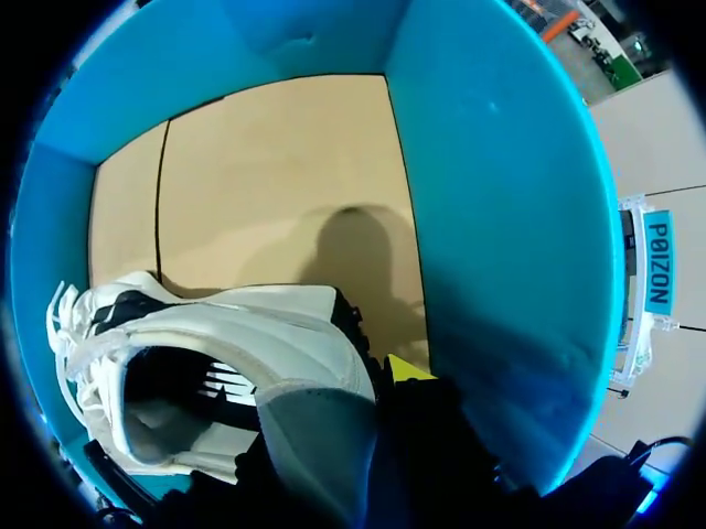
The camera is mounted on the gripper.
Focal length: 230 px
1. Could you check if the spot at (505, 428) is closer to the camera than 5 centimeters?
no
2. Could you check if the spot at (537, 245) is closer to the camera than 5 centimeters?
no
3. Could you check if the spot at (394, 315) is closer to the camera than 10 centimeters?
no
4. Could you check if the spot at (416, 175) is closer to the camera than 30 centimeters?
yes
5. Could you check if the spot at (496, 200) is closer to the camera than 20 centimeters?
yes
